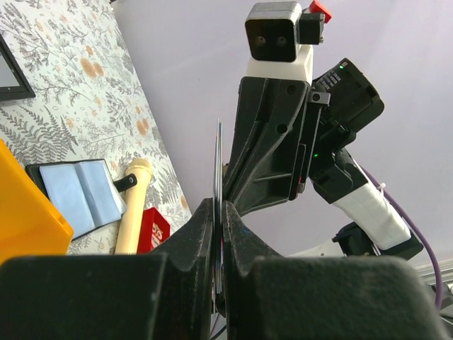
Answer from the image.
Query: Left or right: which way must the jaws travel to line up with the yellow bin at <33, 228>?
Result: left
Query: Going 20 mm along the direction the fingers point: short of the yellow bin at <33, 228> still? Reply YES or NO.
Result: YES.
